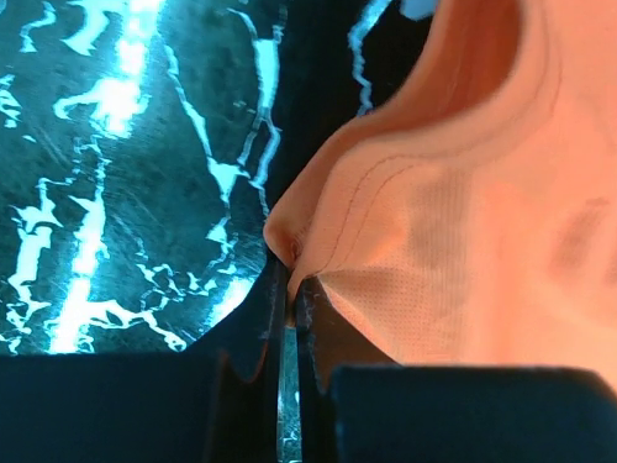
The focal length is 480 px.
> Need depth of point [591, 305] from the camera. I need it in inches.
Around 6.5 inches.
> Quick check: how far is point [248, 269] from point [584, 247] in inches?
Around 4.1 inches.
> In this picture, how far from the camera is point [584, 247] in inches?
Around 5.9 inches.
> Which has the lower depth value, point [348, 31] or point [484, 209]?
Point [348, 31].
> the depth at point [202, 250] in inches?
Around 5.7 inches.
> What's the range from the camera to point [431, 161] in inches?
Around 5.1 inches.
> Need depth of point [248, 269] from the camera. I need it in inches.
Around 5.9 inches.
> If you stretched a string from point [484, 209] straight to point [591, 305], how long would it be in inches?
Around 2.4 inches.
